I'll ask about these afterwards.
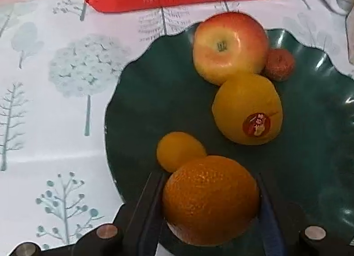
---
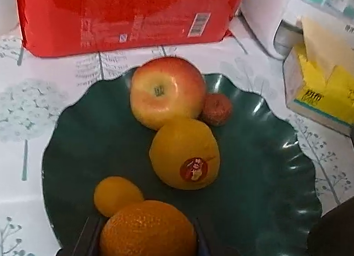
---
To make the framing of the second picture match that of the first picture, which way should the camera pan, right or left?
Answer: Left
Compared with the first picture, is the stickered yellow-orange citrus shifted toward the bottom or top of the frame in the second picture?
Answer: Bottom
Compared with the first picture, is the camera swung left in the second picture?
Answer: No
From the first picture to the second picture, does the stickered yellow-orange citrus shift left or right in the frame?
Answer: Left
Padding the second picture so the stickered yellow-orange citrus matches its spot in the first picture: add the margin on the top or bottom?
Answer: Bottom
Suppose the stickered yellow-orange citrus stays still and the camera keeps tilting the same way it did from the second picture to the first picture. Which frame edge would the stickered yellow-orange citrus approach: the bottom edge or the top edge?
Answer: The top edge
